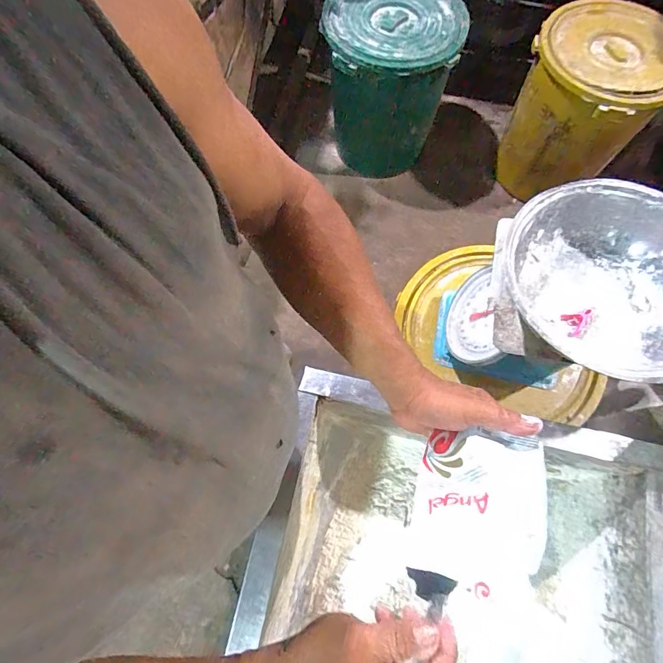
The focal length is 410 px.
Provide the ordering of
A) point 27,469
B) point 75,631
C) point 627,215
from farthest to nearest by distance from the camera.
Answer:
1. point 627,215
2. point 75,631
3. point 27,469

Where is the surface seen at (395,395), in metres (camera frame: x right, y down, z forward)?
(0.066, 0.063, 0.423)

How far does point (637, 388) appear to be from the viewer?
96.2 centimetres

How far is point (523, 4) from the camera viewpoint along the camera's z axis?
151.6 centimetres

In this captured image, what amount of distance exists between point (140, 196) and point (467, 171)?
1.817m

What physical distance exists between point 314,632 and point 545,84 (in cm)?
155.2

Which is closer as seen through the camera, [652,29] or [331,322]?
[331,322]

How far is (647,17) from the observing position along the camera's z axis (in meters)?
1.195

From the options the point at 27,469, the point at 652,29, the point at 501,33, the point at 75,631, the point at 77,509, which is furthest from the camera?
the point at 501,33

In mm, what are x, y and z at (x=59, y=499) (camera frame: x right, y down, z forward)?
(-125, 76, 199)

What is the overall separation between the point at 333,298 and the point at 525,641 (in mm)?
714

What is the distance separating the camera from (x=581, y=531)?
0.689m

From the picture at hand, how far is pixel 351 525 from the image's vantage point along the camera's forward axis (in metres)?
0.772

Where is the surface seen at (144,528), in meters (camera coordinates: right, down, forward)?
(-0.108, 0.114, 0.252)

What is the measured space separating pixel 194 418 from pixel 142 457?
34mm

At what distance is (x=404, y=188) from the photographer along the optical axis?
1738 millimetres

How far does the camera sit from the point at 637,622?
21.49 inches

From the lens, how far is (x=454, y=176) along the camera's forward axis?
5.719 feet

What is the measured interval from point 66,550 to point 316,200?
0.306 m

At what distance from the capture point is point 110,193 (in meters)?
0.178

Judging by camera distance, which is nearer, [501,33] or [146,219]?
[146,219]

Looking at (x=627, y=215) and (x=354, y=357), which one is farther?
(x=627, y=215)
